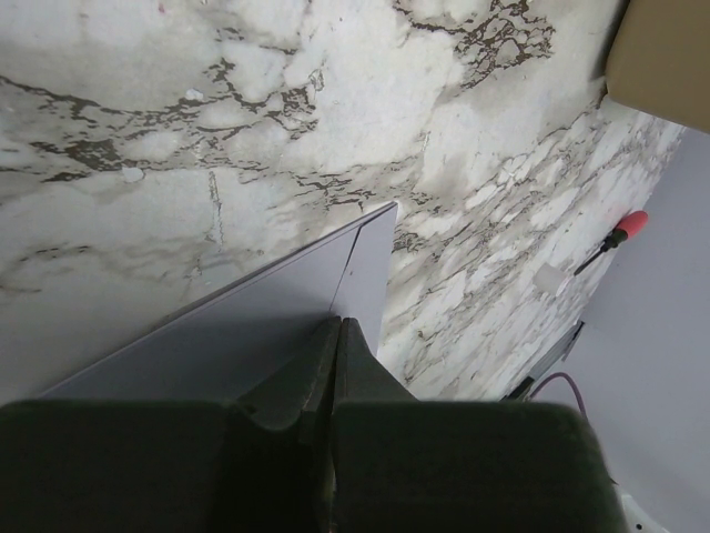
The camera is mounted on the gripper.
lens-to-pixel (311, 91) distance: 96 mm
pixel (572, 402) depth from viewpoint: 831 mm
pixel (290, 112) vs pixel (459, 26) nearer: pixel (290, 112)
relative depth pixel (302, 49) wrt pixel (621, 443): -701 mm
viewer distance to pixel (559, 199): 284 mm
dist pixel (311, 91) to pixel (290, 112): 7 mm
